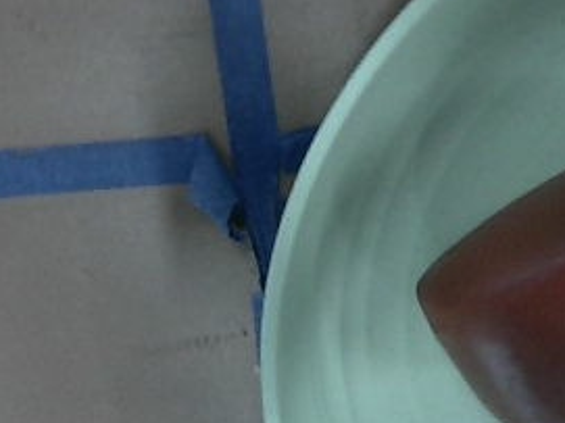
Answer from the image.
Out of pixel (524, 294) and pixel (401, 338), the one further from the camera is pixel (401, 338).
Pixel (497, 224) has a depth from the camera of 18.0 cm.
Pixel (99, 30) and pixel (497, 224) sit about 8.6 cm from each other.
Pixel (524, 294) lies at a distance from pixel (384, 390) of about 5.0 cm.
